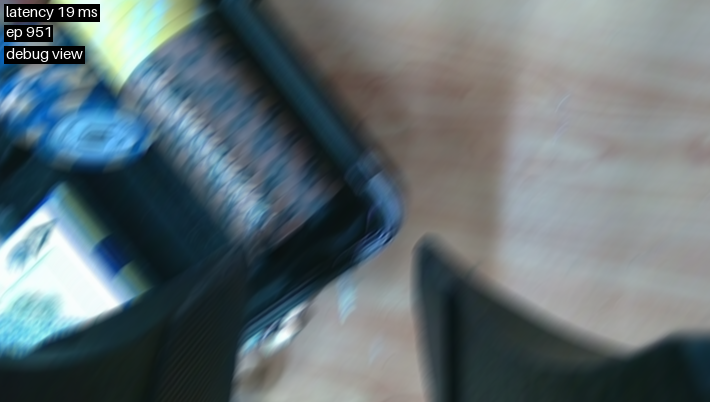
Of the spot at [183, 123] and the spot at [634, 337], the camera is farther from the spot at [634, 337].
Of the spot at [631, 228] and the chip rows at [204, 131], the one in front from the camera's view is the chip rows at [204, 131].
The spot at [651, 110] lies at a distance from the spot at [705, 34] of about 1 inch.
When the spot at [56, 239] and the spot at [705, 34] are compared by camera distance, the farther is the spot at [56, 239].
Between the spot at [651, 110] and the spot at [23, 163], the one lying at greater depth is the spot at [23, 163].
